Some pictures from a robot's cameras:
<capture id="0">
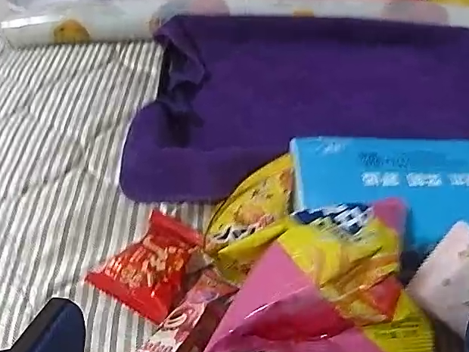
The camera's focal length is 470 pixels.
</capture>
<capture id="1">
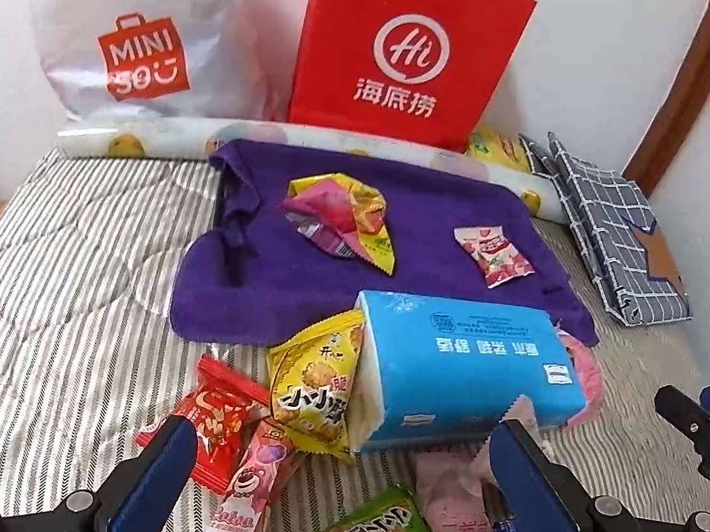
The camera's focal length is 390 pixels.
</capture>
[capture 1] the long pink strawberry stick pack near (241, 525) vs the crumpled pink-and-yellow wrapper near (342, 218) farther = the crumpled pink-and-yellow wrapper
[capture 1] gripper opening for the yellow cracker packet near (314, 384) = 4.4 cm
